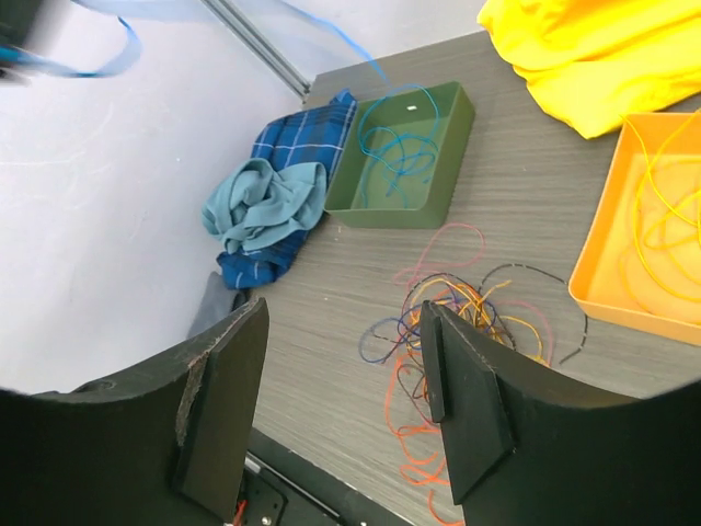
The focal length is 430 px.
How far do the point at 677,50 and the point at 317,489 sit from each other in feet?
2.088

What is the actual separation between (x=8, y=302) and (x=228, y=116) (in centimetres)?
50.4

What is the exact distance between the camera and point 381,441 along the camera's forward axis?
511mm

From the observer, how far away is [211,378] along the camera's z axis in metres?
0.092

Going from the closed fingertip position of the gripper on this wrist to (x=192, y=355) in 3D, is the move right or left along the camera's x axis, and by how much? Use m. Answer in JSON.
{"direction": "left", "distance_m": 0.032}

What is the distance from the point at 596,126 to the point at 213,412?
502 millimetres

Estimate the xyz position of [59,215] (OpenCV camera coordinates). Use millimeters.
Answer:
(-467, -75, 678)

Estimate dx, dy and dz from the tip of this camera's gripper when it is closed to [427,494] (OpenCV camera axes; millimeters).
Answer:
(84, 231, 306)

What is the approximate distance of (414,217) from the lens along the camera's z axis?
568 mm

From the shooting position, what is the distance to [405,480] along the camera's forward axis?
47.6 centimetres

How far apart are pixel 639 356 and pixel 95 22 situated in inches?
34.47

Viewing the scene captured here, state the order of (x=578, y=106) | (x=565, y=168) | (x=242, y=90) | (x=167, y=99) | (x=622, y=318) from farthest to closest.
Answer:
1. (x=242, y=90)
2. (x=167, y=99)
3. (x=565, y=168)
4. (x=578, y=106)
5. (x=622, y=318)

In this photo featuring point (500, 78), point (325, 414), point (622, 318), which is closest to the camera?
point (622, 318)

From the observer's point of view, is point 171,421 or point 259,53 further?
point 259,53

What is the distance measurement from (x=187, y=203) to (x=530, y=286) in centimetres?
64.5

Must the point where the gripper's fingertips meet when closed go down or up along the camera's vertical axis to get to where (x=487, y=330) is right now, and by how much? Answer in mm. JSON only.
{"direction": "down", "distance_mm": 59}

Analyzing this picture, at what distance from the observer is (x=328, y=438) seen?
21.96 inches

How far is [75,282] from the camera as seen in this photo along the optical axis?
0.704 meters

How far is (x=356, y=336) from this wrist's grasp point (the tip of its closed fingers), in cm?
45.4

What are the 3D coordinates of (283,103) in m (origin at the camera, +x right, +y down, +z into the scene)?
(-0.156, -0.360, 0.968)

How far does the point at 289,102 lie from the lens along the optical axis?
980mm

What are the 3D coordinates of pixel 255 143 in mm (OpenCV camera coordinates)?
(-190, -236, 844)

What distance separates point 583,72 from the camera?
490mm

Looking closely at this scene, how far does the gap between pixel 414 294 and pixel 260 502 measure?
1.134 ft

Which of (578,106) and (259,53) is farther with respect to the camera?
(259,53)

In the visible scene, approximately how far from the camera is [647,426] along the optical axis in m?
0.042

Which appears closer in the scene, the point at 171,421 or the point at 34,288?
the point at 171,421
